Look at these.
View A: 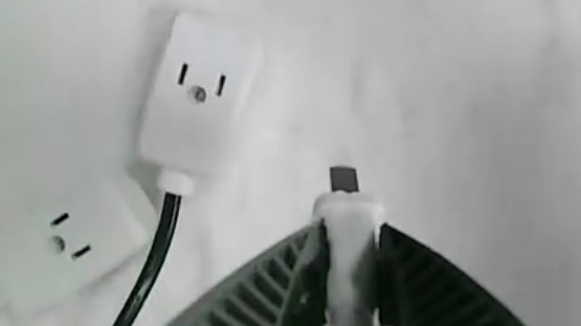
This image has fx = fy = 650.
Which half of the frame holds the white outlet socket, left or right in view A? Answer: left
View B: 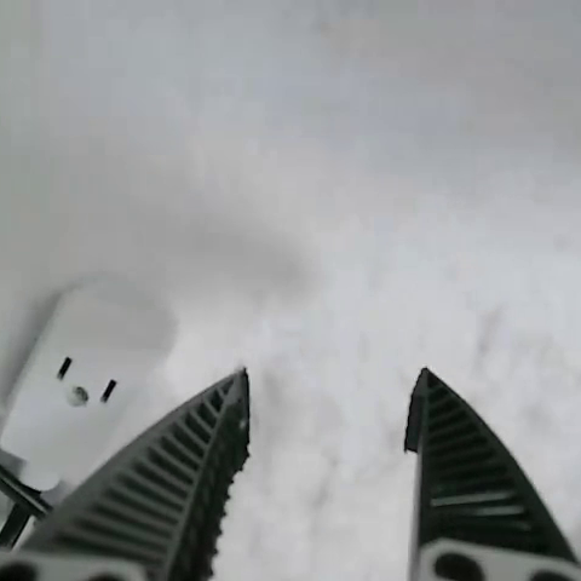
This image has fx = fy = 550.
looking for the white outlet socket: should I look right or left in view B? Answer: left
